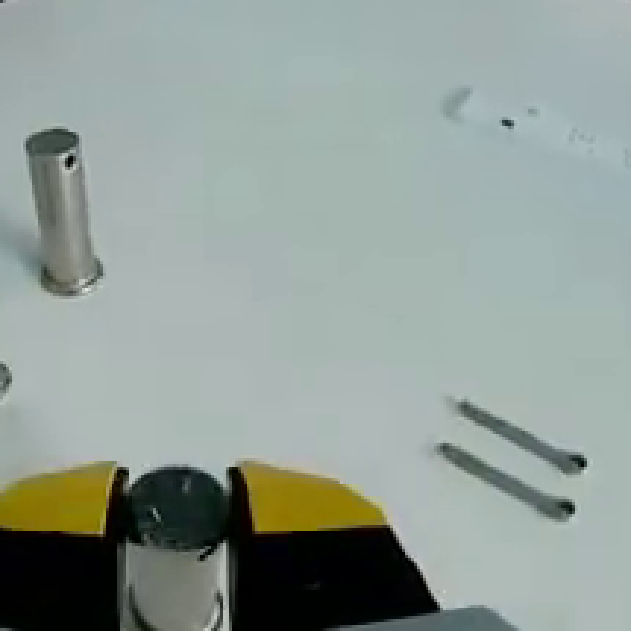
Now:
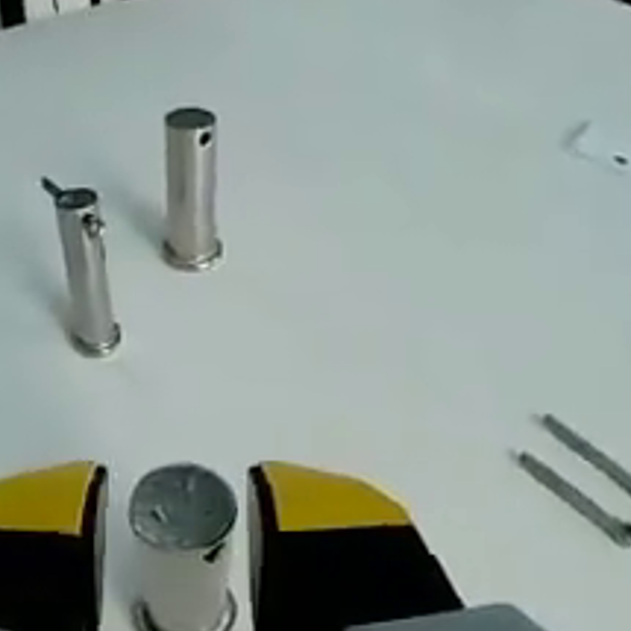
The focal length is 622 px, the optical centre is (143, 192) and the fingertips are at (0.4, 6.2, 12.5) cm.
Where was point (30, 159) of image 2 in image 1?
out of view
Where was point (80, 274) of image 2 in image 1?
out of view
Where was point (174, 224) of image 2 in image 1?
[50, 249]
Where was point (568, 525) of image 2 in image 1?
[501, 509]
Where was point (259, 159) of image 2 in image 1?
[133, 163]
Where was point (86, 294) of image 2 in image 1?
out of view
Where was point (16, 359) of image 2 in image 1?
out of view
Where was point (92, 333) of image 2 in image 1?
out of view
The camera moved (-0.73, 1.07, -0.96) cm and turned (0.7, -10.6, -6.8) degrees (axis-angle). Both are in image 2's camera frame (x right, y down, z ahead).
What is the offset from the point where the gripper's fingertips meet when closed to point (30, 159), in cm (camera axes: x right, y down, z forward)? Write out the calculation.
Match in image 1: out of view, so can't triangulate
Depth ~ 34.4 cm
Right of the camera = (x - centre x) * depth / focal length = (30 - 143) * 34.4 / 622 = -6.2 cm
Down from the camera = (y - centre y) * depth / focal length = (159 - 192) * 34.4 / 622 = -1.8 cm
Offset = (right, down, depth) - fingertips = (-6.2, -1.8, 34.4) - (0.4, 6.2, 12.5) = (-6.6, -8.0, 21.9) cm
Is that point where the fingertips would close? no
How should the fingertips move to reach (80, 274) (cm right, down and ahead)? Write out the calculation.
Match in image 1: out of view, so can't triangulate
Depth ~ 20.0 cm
Right of the camera = (x - centre x) * depth / focal length = (80 - 143) * 20.0 / 622 = -2.0 cm
Down from the camera = (y - centre y) * depth / focal length = (274 - 192) * 20.0 / 622 = 2.6 cm
Offset = (right, down, depth) - fingertips = (-2.0, 2.6, 20.0) - (0.4, 6.2, 12.5) = (-2.4, -3.6, 7.5) cm
Is that point where the fingertips would close? no
